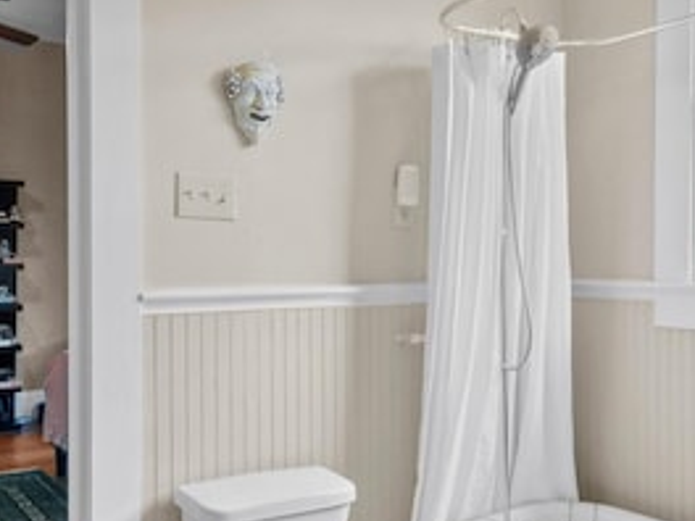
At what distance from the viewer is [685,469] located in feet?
7.81

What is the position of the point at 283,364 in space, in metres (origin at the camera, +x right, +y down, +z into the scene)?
(-0.17, 0.28, 2.17)

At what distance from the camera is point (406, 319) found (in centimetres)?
243

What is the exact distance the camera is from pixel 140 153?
1.95m

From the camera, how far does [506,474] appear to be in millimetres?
2367

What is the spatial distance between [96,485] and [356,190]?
1048 millimetres

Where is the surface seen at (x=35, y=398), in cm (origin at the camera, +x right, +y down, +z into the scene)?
(-239, 107, 631)

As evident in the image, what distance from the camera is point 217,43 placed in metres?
2.09

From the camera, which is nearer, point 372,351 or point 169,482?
point 169,482

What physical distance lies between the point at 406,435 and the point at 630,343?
760 mm

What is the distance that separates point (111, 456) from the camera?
6.12 feet

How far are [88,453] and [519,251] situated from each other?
1.33 metres

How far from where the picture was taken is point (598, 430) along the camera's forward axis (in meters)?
2.64

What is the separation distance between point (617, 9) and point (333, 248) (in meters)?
1.19

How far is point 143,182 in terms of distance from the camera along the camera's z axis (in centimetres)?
196

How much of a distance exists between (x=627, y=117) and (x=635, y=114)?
26 mm

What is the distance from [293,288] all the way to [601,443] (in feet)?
3.84

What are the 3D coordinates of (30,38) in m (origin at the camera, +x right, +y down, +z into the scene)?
(-1.86, -1.27, 5.07)

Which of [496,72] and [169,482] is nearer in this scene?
[169,482]

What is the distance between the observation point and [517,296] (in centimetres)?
246

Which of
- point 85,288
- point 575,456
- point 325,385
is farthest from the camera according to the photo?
point 575,456

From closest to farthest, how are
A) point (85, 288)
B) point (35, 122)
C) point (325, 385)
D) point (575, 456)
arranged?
point (85, 288), point (325, 385), point (575, 456), point (35, 122)

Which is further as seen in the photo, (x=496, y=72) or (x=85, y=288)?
(x=496, y=72)
